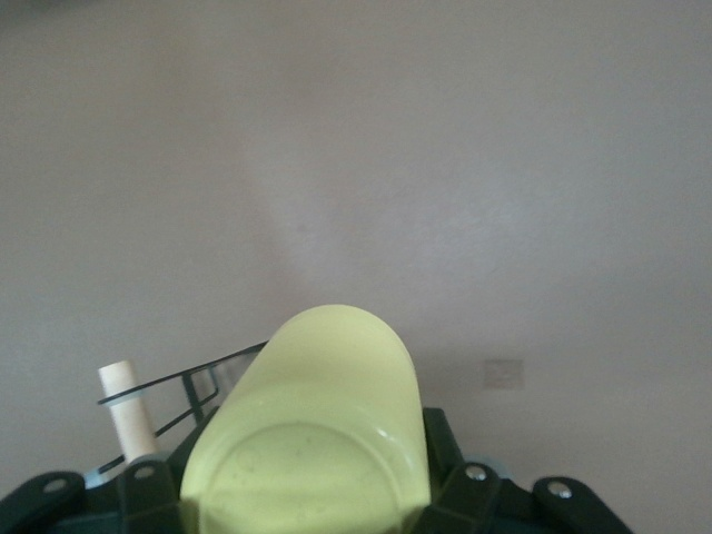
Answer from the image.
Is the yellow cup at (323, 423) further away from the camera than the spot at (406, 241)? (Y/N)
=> N
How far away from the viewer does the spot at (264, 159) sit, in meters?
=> 0.375 meters
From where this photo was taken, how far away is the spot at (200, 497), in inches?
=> 3.9 inches
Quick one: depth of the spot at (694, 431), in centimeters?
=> 31.5 centimeters
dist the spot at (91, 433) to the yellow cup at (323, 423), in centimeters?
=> 38.3 centimeters
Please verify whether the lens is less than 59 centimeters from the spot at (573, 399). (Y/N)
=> Y
